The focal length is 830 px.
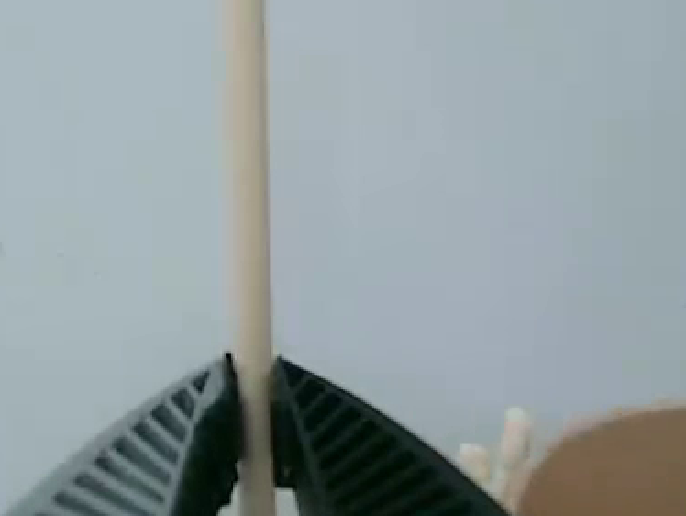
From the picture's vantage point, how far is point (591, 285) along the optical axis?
0.360m

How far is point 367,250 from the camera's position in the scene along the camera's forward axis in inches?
13.56

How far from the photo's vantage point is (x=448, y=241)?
0.348 m

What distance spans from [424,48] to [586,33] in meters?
0.066

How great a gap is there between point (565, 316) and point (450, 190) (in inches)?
3.04

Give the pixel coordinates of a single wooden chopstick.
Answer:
(243, 118)

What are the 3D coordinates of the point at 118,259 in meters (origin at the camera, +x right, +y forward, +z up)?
(-0.092, 0.335, -0.001)

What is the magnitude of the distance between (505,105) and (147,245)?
0.513 feet

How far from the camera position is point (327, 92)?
32.6 centimetres

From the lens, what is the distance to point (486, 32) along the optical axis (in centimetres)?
32.8

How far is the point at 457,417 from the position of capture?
369mm

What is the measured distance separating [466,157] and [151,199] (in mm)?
130

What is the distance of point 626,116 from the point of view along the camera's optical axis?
1.127ft

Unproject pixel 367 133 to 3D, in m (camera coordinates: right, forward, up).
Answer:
(0.010, 0.331, 0.050)

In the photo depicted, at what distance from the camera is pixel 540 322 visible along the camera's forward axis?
361mm
